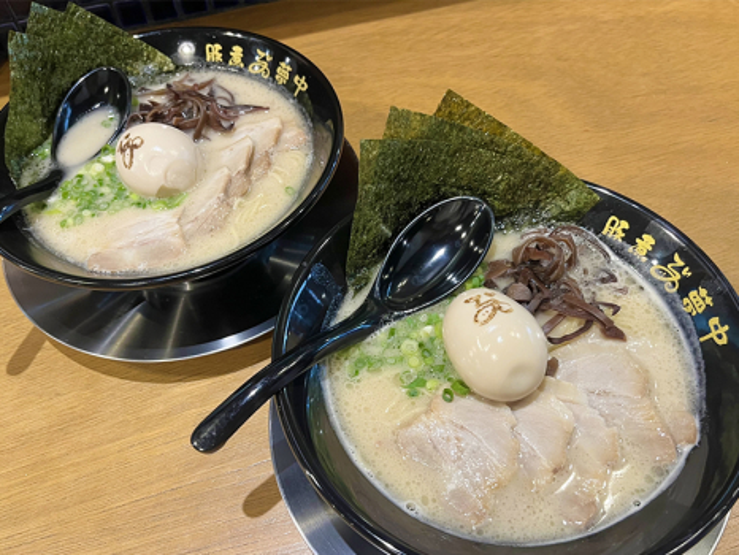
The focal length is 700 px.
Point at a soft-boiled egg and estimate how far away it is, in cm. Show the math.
Pixel: (495, 344)
Endpoints: (459, 295), (530, 392)
Size in the image = sqrt((530 - 459)^2 + (392 - 295)^2) = 120 px
True size: about 4.8 cm
Distance = focal length * true size / size in the image = 700 * 4.8 / 120 = 28.0 cm
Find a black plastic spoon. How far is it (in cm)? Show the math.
Pixel: (387, 302)
Endpoints: (194, 444), (489, 210)
Size in the image = sqrt((489 - 194)^2 + (444 - 210)^2) = 377 px
True size: about 17.7 cm
Distance = focal length * true size / size in the image = 700 * 17.7 / 377 = 32.9 cm
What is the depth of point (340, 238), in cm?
31.7
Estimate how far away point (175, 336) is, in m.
0.350
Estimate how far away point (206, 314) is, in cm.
35.9
